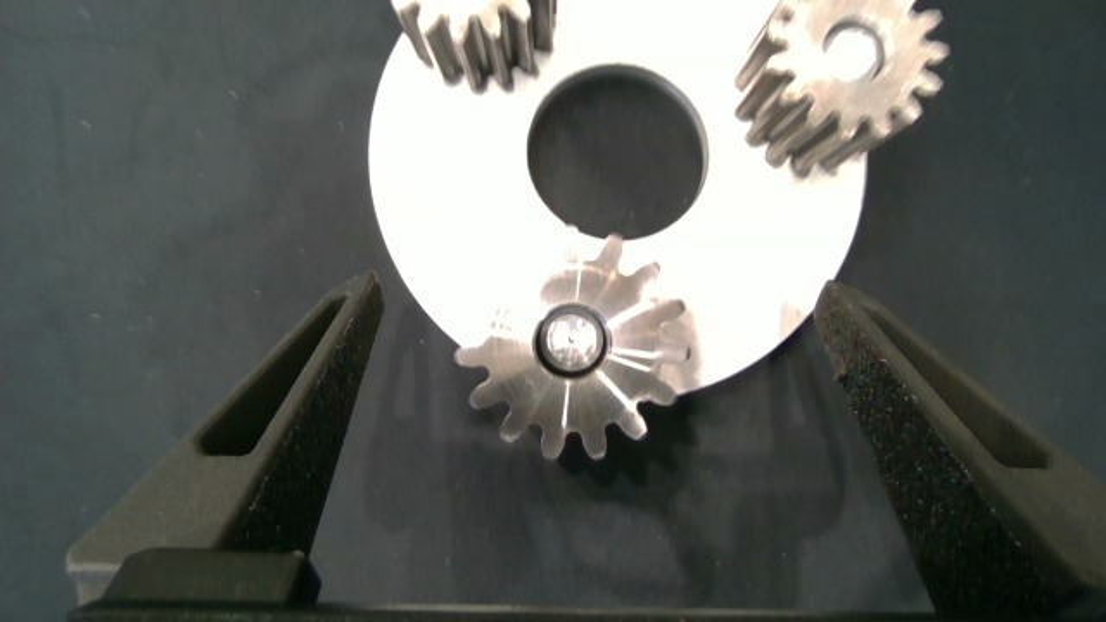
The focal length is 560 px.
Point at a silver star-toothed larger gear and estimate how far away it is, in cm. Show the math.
Position in the image: (581, 353)
Edges: (502, 432), (659, 299)
Size in pixels = sqrt((659 - 502)^2 + (432 - 299)^2) = 206 px
Real size: about 4.4 cm
Distance = focal length * real size / size in pixels = 560 * 4.4 / 206 = 12.0 cm
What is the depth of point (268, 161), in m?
0.165
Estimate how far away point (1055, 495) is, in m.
0.073
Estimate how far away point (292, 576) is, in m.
0.062
